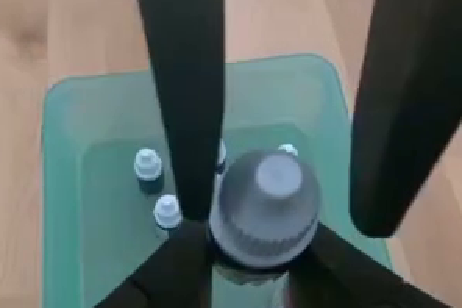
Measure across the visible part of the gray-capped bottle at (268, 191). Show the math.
True size ≈ 2.0 cm
Endpoints: (254, 269), (276, 149)
Apparent size = sqrt((276 - 254)^2 + (269 - 149)^2) = 122 px
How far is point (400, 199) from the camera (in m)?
0.07
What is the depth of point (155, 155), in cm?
32.5
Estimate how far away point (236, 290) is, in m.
0.33
